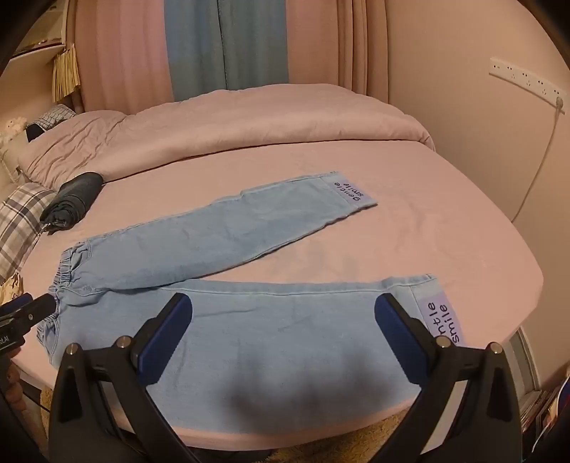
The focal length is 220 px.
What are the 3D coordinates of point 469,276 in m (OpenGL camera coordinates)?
(0.286, -0.070, -0.249)

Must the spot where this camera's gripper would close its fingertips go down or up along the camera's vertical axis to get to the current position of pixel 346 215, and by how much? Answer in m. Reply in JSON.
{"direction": "up", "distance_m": 0.065}

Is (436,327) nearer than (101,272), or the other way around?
(436,327)

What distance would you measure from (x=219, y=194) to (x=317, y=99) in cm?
65.9

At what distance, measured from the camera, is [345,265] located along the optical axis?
293mm

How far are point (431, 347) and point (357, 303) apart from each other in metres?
0.197

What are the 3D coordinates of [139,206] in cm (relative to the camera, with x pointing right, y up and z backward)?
(-36.4, 6.3, -44.5)

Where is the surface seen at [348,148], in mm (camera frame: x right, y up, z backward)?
(178, 243, -583)

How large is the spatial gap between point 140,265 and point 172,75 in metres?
1.348

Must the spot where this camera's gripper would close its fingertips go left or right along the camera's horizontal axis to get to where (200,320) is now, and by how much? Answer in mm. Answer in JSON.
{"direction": "left", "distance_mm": 108}

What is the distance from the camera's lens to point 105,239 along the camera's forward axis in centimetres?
36.2

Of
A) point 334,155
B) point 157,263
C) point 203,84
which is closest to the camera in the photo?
point 157,263

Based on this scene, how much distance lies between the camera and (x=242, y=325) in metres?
0.237

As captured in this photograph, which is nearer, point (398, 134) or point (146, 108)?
point (398, 134)

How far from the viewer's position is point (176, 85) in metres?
1.033

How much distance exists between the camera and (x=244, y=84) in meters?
1.088

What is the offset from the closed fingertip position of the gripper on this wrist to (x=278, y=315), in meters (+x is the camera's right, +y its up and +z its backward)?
(-0.011, -0.061, -0.116)

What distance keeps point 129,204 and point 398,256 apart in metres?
0.606

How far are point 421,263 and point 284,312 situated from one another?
0.700 feet

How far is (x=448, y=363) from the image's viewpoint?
4.9cm

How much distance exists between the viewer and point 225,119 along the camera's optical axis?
64.5 cm

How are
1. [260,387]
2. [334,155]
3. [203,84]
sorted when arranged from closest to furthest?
[260,387] → [334,155] → [203,84]

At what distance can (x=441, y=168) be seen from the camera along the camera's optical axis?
48.9 cm

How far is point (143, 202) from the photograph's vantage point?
45.6 centimetres

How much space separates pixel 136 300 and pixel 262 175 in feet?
1.206

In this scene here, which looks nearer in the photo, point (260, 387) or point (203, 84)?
point (260, 387)

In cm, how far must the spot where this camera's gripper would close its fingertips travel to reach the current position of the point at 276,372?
12.9
